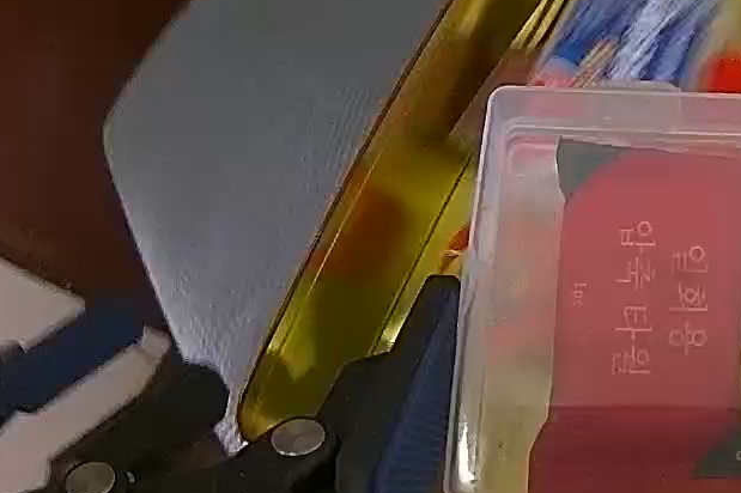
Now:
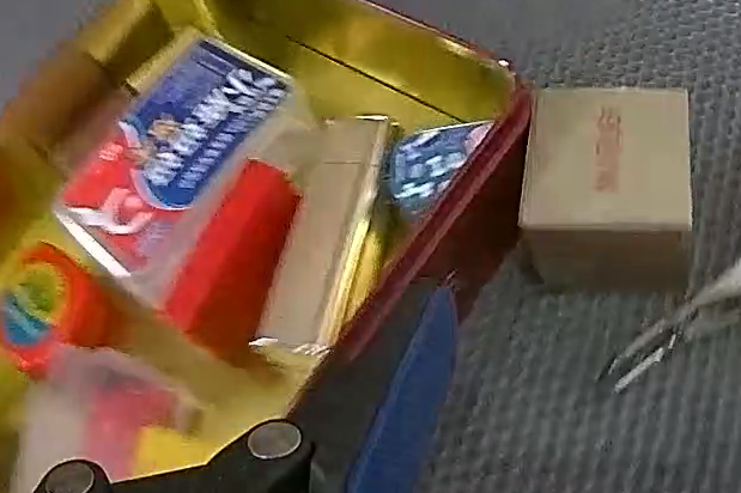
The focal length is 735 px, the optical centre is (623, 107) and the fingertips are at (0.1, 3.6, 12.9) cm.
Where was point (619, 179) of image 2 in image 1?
out of view
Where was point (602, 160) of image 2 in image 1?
out of view
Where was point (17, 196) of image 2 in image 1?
[405, 199]
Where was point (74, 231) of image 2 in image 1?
[523, 190]
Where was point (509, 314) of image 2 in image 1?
out of view
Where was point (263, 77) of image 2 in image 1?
out of view
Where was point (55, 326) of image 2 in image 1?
[525, 295]
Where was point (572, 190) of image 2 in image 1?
out of view
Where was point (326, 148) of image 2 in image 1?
out of view
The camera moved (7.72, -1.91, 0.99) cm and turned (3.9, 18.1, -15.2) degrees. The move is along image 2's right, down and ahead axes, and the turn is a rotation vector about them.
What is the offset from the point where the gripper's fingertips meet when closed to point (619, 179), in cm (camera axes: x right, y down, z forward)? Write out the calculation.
Match in image 1: out of view, so can't triangulate
Estimated depth ≈ 19.0 cm
Right of the camera = (x - centre x) × depth / focal length = (619 - 623) × 19.0 / 735 = -0.1 cm
Down from the camera = (y - centre y) × depth / focal length = (179 - 107) × 19.0 / 735 = 1.9 cm
From the fingertips = (right, down, depth) - fingertips = (-0.1, 1.9, 19.0) - (0.1, 3.6, 12.9) = (-0.2, -1.7, 6.1) cm
Between the fingers? no
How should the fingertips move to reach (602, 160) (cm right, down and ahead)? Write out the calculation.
Match in image 1: out of view, so can't triangulate
Estimated depth ≈ 19.3 cm
Right of the camera = (x - centre x) × depth / focal length = (602 - 623) × 19.3 / 735 = -0.6 cm
Down from the camera = (y - centre y) × depth / focal length = (160 - 107) × 19.3 / 735 = 1.4 cm
From the fingertips = (right, down, depth) - fingertips = (-0.6, 1.4, 19.3) - (0.1, 3.6, 12.9) = (-0.7, -2.2, 6.4) cm
Between the fingers? no
